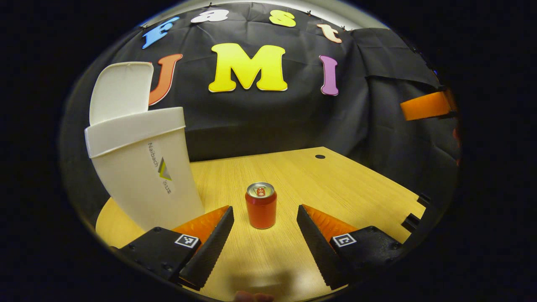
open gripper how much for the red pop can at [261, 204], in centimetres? About 5.6 cm.
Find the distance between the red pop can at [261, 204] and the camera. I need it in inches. It's roughly 8.9 in from the lens.
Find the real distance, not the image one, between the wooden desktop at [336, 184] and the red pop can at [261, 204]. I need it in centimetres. I'd say 31.0 cm.
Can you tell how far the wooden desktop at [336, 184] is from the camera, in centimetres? It's about 41.1 cm away.
